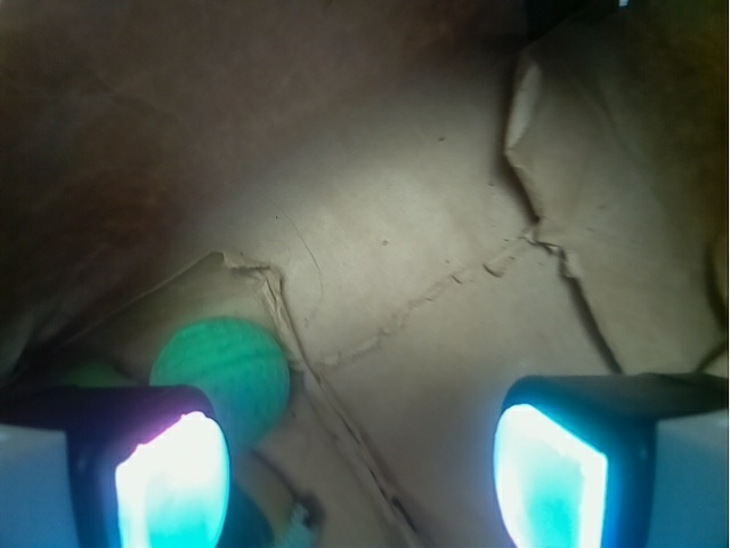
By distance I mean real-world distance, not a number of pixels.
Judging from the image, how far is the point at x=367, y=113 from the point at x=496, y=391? Roughly 121 millimeters.
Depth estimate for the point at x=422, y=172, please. Roughly 154 millimeters.
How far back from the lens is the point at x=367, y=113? Roughly 152 millimeters.
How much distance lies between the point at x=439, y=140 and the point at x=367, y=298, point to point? Roughly 72 millimeters.
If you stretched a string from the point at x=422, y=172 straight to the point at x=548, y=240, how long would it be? Roughly 57 millimeters.
